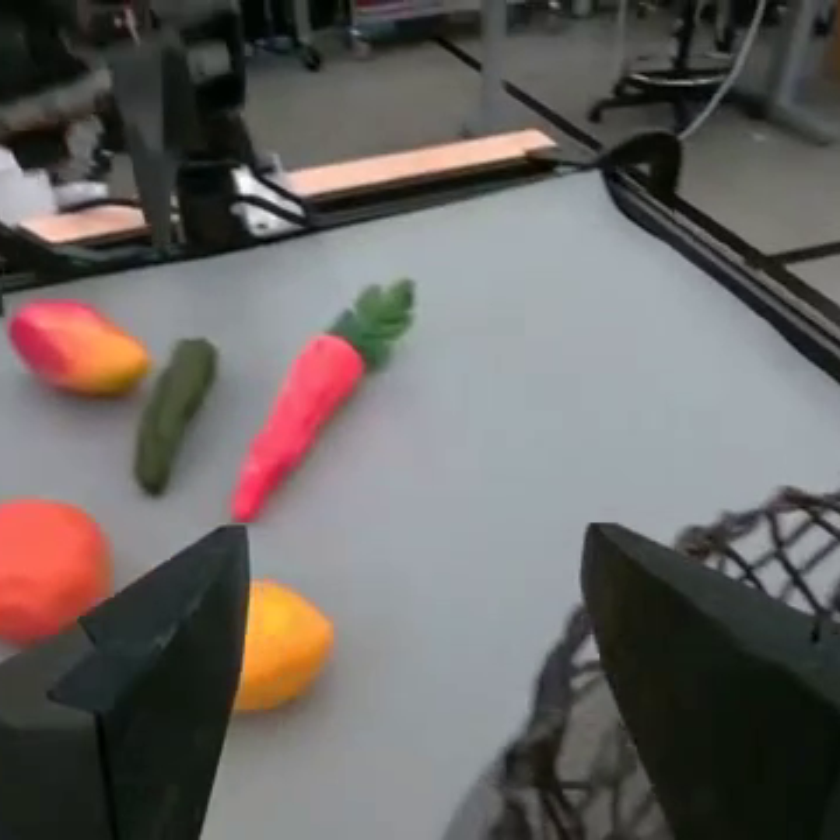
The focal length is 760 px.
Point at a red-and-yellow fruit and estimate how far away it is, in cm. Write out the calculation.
Location: (82, 351)
Opposite edges: (50, 386), (99, 315)
Span in the image = sqrt((99 - 50)^2 + (386 - 315)^2) = 86 px
Physical span: about 5.9 cm
Depth = focal length * physical span / span in the image = 760 * 5.9 / 86 = 52.1 cm
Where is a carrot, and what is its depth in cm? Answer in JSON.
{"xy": [304, 409], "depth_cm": 45.5}
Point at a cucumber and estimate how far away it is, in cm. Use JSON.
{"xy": [173, 404], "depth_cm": 48.0}
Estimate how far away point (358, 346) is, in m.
0.50
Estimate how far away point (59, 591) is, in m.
0.35
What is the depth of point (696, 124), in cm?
280.2
